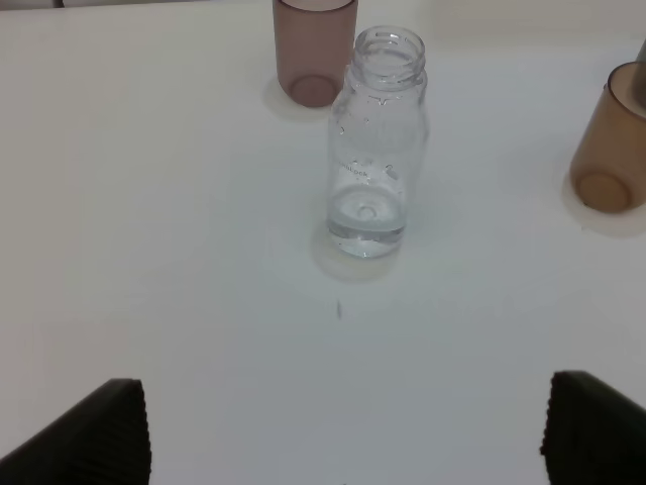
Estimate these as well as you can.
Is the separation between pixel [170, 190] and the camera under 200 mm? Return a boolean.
False
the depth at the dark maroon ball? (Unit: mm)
I can't find the dark maroon ball in this picture.
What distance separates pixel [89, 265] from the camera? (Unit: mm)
Approx. 426 mm.
